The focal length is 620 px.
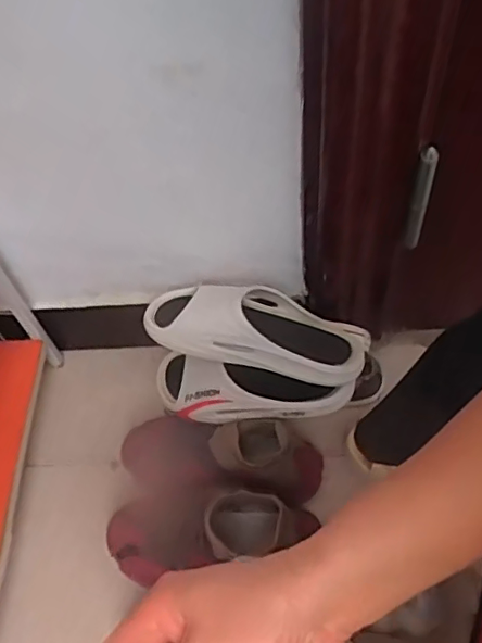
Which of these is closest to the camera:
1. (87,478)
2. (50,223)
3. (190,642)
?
(190,642)

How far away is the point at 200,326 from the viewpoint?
0.721 metres

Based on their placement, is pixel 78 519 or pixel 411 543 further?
pixel 78 519

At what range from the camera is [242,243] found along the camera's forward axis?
78.5 centimetres

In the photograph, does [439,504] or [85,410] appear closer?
[439,504]

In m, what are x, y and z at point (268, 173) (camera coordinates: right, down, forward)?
(0.030, -0.160, 0.676)

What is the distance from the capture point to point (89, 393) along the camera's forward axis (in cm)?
93.3

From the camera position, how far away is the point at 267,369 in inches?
28.91

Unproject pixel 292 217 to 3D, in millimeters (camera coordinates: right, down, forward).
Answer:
(62, -124, 744)

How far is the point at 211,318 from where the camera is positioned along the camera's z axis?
0.712 m

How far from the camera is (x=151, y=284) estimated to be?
837 mm

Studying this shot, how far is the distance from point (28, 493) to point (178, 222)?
41.4cm

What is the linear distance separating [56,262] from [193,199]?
20.6cm

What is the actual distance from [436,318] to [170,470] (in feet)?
1.465

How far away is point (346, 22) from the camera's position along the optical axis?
508mm

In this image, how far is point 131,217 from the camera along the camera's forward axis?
0.750 m

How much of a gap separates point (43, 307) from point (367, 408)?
46.6 centimetres

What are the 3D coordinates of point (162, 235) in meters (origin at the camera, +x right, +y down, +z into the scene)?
(-0.097, -0.106, 0.772)

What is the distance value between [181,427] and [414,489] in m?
0.546

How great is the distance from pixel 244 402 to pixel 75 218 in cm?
30.0

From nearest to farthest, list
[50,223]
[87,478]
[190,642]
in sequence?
[190,642] < [50,223] < [87,478]

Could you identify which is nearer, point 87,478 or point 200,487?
point 200,487

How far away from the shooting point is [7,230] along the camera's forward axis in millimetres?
756
